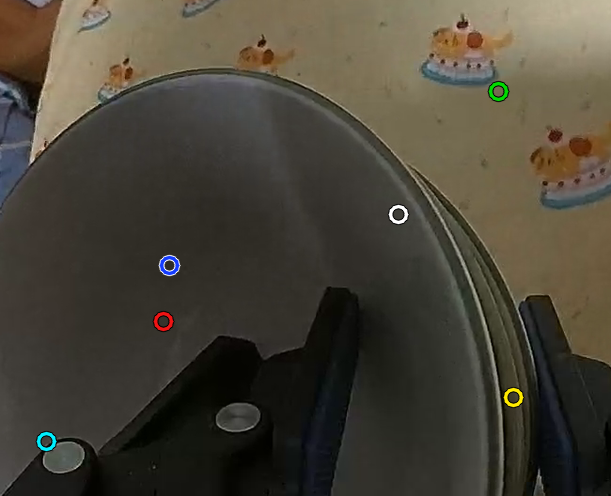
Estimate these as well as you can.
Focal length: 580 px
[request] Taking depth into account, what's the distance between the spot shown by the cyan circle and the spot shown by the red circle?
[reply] I get 0.046m.
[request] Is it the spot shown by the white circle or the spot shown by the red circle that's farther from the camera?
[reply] Farther: the spot shown by the red circle
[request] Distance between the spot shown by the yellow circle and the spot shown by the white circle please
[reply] Around 0.031m.
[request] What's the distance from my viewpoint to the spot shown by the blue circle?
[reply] Somewhere near 0.136m.
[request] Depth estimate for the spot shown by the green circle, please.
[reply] 0.236m, roughly.
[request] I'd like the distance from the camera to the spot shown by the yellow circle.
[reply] Depth: 0.077m.
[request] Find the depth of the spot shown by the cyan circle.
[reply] About 0.133m from the camera.
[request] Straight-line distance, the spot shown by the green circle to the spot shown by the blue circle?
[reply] Around 0.169m, point to point.
